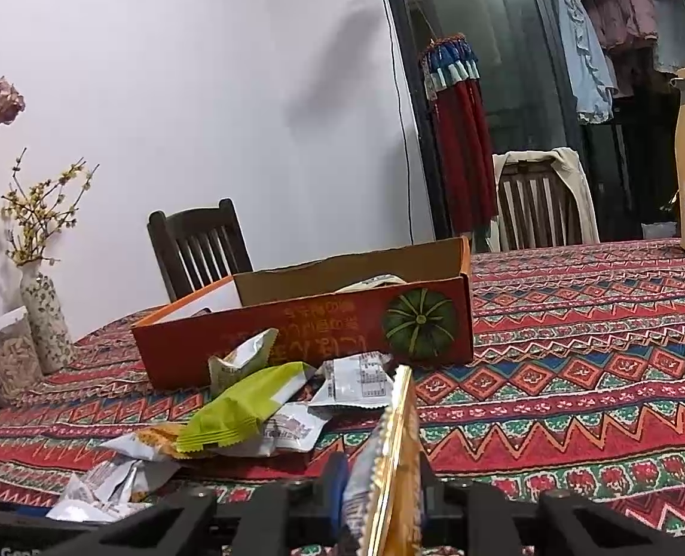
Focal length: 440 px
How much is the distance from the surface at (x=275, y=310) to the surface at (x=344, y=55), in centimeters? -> ~203.5 cm
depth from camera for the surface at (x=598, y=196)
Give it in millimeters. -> ~2984 mm
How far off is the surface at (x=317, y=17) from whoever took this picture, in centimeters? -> ~202.1 cm
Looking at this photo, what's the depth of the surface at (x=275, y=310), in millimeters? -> ~371 mm
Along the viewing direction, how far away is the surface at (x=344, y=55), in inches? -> ~80.5 in
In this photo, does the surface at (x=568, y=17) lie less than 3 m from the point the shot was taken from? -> yes
